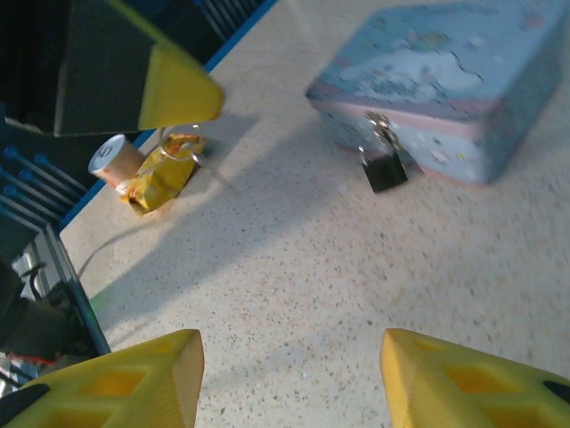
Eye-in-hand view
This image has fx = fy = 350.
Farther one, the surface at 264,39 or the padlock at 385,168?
surface at 264,39
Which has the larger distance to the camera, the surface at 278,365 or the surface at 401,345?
surface at 278,365
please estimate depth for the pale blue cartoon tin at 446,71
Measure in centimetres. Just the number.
25.5
